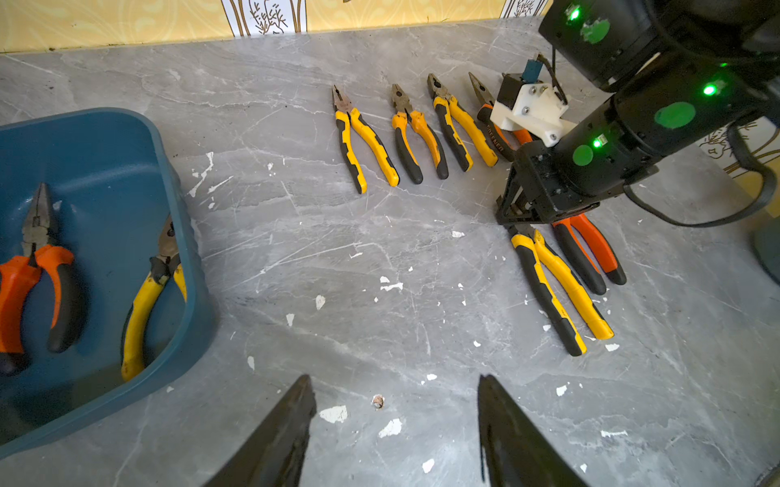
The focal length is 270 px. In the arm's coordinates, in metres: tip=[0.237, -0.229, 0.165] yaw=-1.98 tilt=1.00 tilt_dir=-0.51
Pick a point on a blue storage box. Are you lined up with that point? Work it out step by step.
Blue storage box: pixel (93, 153)
Going straight down, the gripper lands at: (364, 396)
Offset right in the image ≈ -0.273 m
Offset up in the image ≈ 0.191 m
Image right, in the arm's axes = (cos(yaw), sin(yaw)) = (cos(-1.98), sin(-1.98)) = (-0.398, -0.917)
Image up, in the arm's axes = (-sin(yaw), cos(yaw)) = (0.917, -0.398)
Move = offset right × image right + offset up × image up = -0.273 × (-0.398, -0.917) + 0.191 × (0.917, -0.398) = (0.284, 0.174) m
New position = tip + move = (0.237, -0.229) + (0.284, 0.174) = (0.521, -0.055) m
Length of the move = √(0.284² + 0.174²) = 0.333 m
Lined up (within 0.02 m)? 0.333 ≥ 0.02, so no
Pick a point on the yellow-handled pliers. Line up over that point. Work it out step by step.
Yellow-handled pliers: pixel (166, 262)
Going straight down, the gripper lands at: (364, 396)
Offset right in the image ≈ -0.182 m
Offset up in the image ≈ 0.098 m
Image right, in the arm's axes = (cos(yaw), sin(yaw)) = (cos(-1.98), sin(-1.98)) = (-0.398, -0.917)
Image up, in the arm's axes = (-sin(yaw), cos(yaw)) = (0.917, -0.398)
Move = offset right × image right + offset up × image up = -0.182 × (-0.398, -0.917) + 0.098 × (0.917, -0.398) = (0.162, 0.128) m
New position = tip + move = (0.237, -0.229) + (0.162, 0.128) = (0.399, -0.101) m
Length of the move = √(0.162² + 0.128²) = 0.206 m
Lined up already (within 0.02 m)? 0.206 ≥ 0.02, so no
